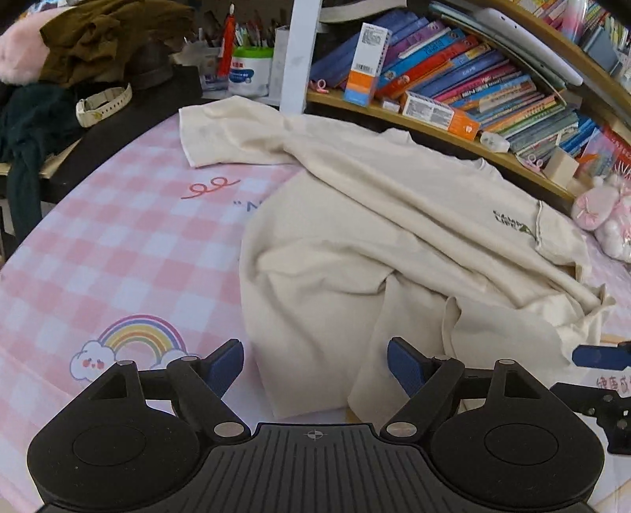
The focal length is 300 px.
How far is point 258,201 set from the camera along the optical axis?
26.9 cm

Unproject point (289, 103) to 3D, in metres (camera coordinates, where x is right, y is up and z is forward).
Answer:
(-0.044, 0.279, 0.429)

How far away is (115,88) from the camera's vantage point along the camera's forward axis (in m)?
0.305

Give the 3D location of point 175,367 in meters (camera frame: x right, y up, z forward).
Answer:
(-0.048, -0.032, 0.088)

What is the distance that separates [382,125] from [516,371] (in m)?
0.487

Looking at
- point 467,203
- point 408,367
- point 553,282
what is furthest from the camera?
point 467,203

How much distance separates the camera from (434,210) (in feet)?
0.943

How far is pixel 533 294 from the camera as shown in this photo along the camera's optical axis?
0.251 m

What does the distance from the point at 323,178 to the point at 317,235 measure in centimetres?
9.3

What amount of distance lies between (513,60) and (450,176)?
0.973 feet

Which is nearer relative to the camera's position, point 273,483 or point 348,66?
point 273,483

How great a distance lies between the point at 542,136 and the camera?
0.427m

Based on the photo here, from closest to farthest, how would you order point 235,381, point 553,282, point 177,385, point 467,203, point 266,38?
point 177,385
point 235,381
point 553,282
point 467,203
point 266,38

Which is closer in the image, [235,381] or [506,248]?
[235,381]

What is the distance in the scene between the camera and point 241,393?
15.2 centimetres

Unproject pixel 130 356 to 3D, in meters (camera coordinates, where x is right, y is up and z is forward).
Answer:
(-0.115, -0.052, 0.151)

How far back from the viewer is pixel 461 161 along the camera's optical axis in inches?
16.40

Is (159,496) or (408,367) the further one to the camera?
(408,367)

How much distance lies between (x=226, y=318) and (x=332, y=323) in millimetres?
69

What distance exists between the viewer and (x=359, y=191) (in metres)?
0.301

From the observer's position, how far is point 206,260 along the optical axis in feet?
0.696

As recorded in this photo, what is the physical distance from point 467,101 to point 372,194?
348 mm

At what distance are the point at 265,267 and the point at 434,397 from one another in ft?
0.505
